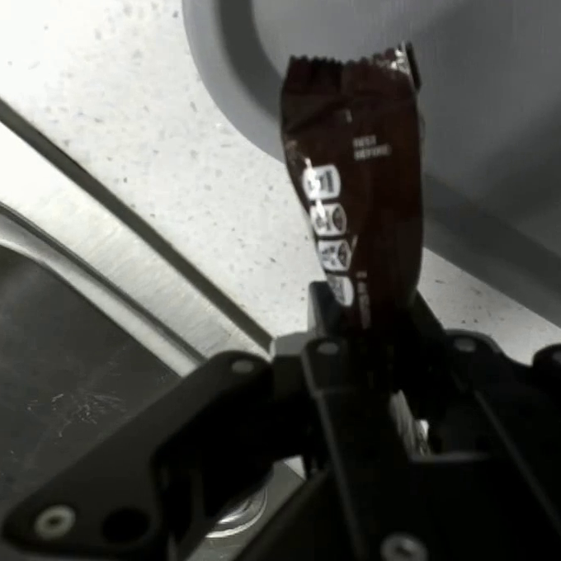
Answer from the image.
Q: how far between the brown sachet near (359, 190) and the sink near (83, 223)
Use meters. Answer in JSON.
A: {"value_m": 0.148}
